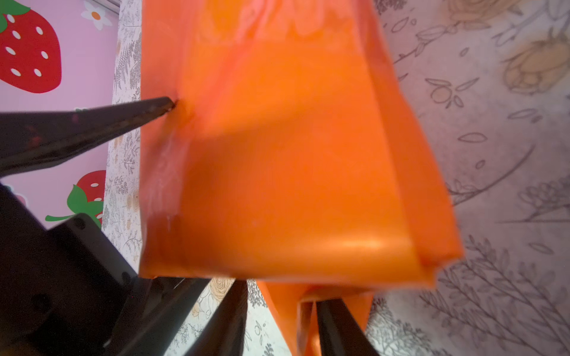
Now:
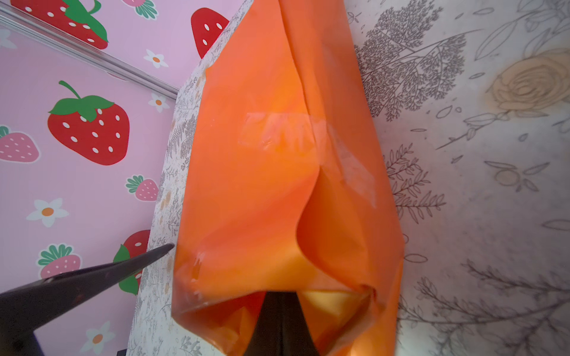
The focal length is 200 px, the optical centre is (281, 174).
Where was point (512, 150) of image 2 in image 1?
[451, 66]
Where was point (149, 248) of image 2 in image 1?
[107, 188]
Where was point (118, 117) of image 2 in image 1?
[40, 30]
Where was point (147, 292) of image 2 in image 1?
[110, 230]
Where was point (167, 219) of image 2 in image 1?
[123, 158]
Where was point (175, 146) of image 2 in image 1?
[123, 74]
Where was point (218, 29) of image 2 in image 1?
out of view
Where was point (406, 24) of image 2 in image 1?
out of view
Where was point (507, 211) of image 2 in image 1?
[434, 127]
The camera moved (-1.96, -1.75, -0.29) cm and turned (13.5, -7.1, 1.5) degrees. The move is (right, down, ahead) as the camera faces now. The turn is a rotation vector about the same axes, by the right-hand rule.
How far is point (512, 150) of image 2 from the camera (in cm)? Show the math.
In image 1: (451, 66)
Lens distortion: small, but non-square pixels can throw off triangulation
Depth: about 9.7 cm
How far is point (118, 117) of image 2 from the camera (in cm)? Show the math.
In image 1: (40, 30)
Lens distortion: small, but non-square pixels can throw off triangulation
Depth: about 60.3 cm
